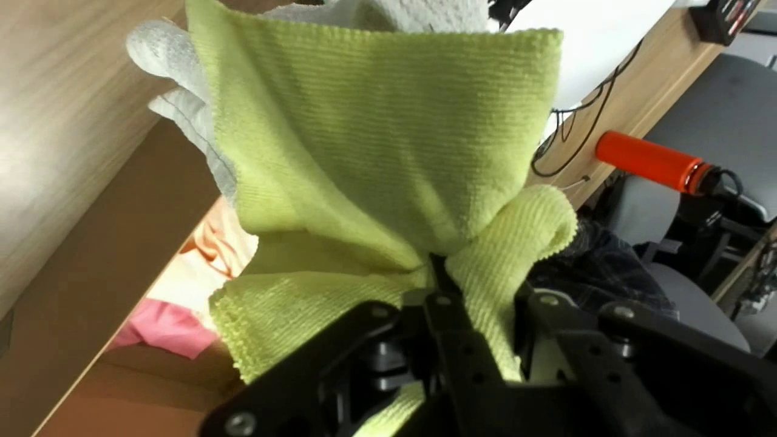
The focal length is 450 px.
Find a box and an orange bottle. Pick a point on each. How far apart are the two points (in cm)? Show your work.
Box: at (98, 261), depth ≈ 45.5 cm
Orange bottle: at (649, 160), depth ≈ 99.7 cm
Difference across the image ≈ 89.7 cm
Depth difference = 99.7 − 45.5 = 54.2 cm
Straight-line distance = √(difference across the image² + depth difference²) = √(89.7² + 54.2²) = 104.8 cm
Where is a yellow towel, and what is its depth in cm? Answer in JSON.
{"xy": [388, 122], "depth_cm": 14.4}
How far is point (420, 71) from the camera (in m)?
0.133
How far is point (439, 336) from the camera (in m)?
0.103
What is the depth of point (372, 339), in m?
0.110
